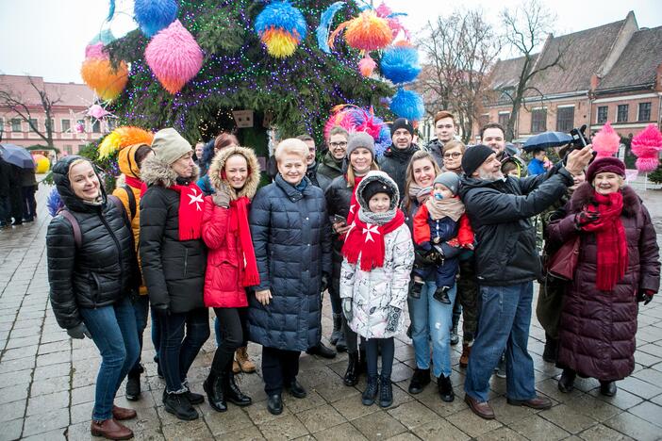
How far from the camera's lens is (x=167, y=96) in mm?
6668

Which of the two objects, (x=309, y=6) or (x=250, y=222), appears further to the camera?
(x=309, y=6)

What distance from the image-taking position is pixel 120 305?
3.11m

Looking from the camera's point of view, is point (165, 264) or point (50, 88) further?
point (50, 88)

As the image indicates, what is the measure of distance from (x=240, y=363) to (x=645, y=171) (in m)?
3.90

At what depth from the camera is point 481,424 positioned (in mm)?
3193

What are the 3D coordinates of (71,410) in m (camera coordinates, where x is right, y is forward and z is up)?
(-1.95, 3.41, -1.43)

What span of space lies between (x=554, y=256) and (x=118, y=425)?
3.44 meters

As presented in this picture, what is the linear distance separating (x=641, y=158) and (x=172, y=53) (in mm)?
5304

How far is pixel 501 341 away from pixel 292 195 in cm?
184

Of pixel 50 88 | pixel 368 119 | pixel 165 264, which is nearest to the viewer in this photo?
pixel 165 264

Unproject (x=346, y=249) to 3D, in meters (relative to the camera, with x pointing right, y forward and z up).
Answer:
(0.12, 3.40, -0.22)

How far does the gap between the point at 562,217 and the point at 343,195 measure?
182 centimetres

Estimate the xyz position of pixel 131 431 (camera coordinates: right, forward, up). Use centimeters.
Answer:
(-136, 308, -143)

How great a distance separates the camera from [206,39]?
6137 mm

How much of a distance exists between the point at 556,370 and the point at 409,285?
1638 millimetres

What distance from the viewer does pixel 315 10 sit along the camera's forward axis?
7027mm

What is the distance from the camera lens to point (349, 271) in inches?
135

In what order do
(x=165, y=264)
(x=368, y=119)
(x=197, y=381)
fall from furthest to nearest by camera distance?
(x=368, y=119), (x=197, y=381), (x=165, y=264)

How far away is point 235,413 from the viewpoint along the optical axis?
133 inches

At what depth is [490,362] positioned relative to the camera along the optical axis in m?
3.29

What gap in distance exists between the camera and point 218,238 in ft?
10.2
